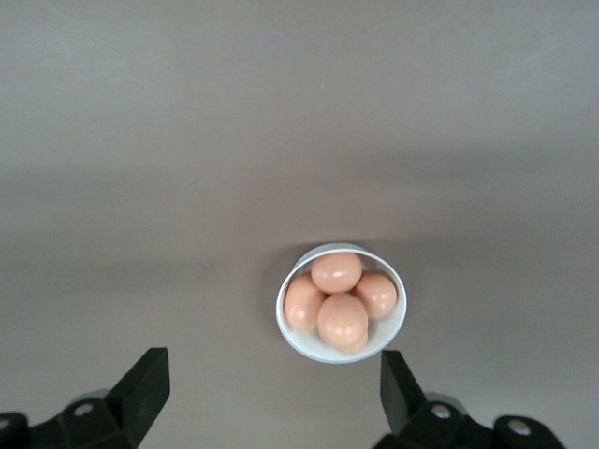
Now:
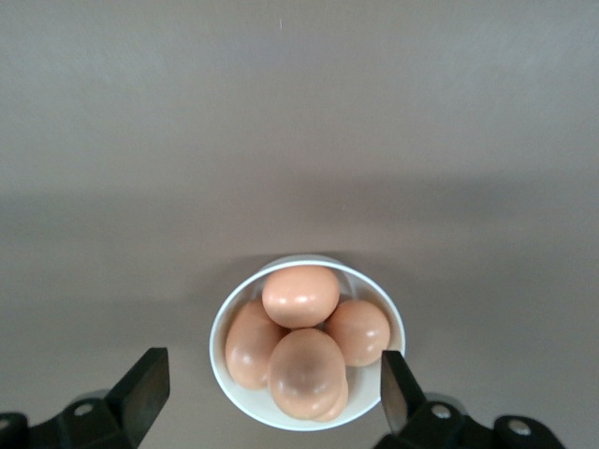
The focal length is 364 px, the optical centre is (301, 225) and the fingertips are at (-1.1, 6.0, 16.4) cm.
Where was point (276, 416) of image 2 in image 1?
[321, 351]
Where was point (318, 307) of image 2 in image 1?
[349, 279]
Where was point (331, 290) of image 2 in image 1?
[357, 268]
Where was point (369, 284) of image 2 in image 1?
[382, 264]
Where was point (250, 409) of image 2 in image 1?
[303, 347]
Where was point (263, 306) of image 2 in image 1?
[312, 279]
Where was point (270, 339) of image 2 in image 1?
[317, 300]
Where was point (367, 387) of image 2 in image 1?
[380, 333]
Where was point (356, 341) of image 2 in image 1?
[374, 301]
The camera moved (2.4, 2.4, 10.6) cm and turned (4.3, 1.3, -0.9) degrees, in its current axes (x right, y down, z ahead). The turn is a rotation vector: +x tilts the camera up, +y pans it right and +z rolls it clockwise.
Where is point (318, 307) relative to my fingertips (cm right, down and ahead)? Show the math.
Match in image 1: (349, 279)
Lens distortion: small
Corrected for the turn = (349, 279) rotated by (-4.3, -1.3, 0.9) degrees = (340, 308)
Disparity in x = 340 - 318 = 22 px
Pixels from centre = 340 - 301 = 39 px
Depth = (focal length · move right - pixels from centre · move ahead) / disparity = (364 · 2.4 - 39 · 10.6) / 22 = (873.6 - 413.4) / 22 = 460.2 / 22 = 20.9 cm
Right of the camera = (x - centre x) · depth / focal length = (318 - 301) · 20.9 / 364 = 1.0 cm
Down from the camera = (y - centre y) · depth / focal length = (307 - 225) · 20.9 / 364 = 4.7 cm
Offset = (right, down, depth) - fingertips = (1.0, 4.7, 20.9) - (-1.1, 6.0, 16.4) = (2.1, -1.3, 4.5) cm
Between the fingers? no
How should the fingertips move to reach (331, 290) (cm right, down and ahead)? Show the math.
Match in image 1: (357, 268)
Lens distortion: small
Corrected for the turn = (357, 268) rotated by (-4.3, -1.3, 0.9) degrees = (348, 297)
Disparity in x = 348 - 331 = 17 px
Pixels from centre = 348 - 301 = 47 px
Depth = (focal length · move right - pixels from centre · move ahead) / disparity = (364 · 2.4 - 47 · 10.6) / 17 = (873.6 - 498.2) / 17 = 375.4 / 17 = 22.1 cm
Right of the camera = (x - centre x) · depth / focal length = (331 - 301) · 22.1 / 364 = 1.8 cm
Down from the camera = (y - centre y) · depth / focal length = (290 - 225) · 22.1 / 364 = 3.9 cm
Offset = (right, down, depth) - fingertips = (1.8, 3.9, 22.1) - (-1.1, 6.0, 16.4) = (2.9, -2.1, 5.7) cm
Between the fingers? no
